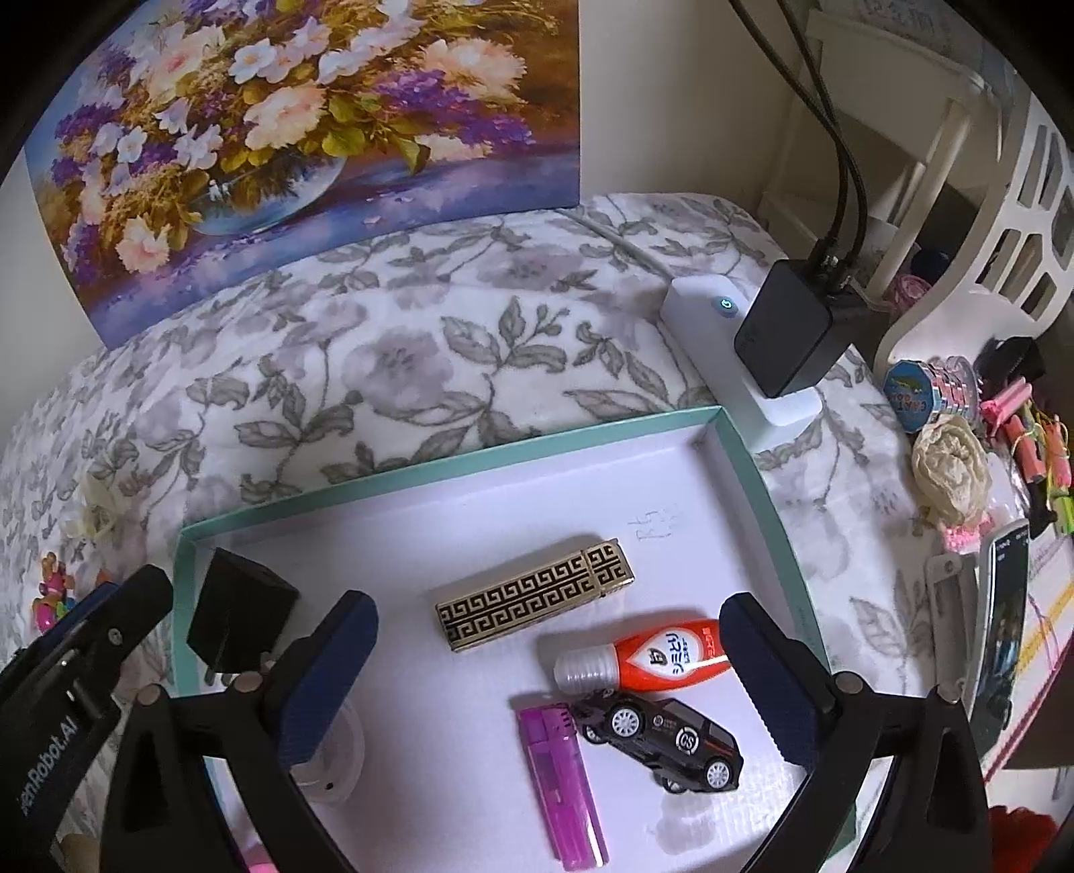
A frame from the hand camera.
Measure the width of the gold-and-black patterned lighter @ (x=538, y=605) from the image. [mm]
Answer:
about 22 mm
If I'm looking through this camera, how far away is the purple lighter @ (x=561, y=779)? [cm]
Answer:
about 13.1 cm
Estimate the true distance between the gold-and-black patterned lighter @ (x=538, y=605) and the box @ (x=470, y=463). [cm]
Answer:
about 6.7 cm
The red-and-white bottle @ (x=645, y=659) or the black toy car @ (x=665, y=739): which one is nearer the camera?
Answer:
the black toy car
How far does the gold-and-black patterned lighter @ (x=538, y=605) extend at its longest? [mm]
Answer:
about 81 mm
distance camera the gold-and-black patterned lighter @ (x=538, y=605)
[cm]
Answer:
about 15.9 cm
